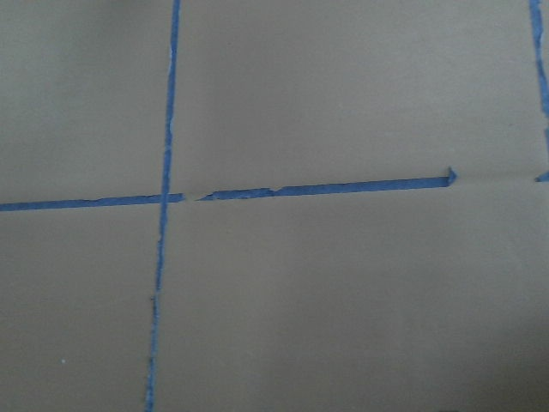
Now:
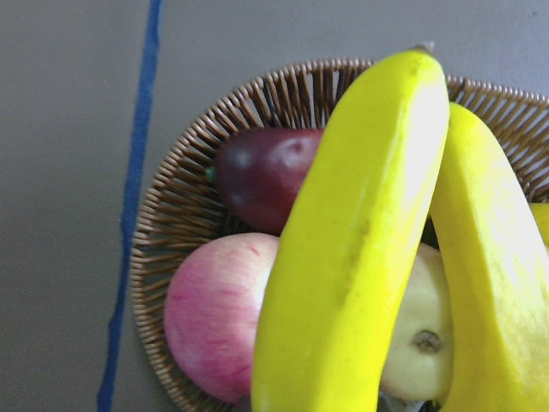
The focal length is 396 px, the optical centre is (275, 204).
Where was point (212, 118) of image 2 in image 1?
out of view
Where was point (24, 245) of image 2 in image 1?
out of view
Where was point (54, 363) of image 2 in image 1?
out of view
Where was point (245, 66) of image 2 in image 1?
out of view
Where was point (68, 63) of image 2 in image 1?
[506, 283]
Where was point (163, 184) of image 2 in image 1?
out of view
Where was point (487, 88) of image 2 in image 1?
out of view
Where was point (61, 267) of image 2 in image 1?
out of view
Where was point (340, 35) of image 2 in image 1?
out of view
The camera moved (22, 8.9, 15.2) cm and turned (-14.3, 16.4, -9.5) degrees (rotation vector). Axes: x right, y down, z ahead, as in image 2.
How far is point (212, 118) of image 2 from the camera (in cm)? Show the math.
Same point in image 1: out of view, so can't triangulate
Estimated depth ≈ 21.0 cm
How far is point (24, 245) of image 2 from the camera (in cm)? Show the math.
Same point in image 1: out of view, so can't triangulate
Estimated depth ≈ 25.2 cm
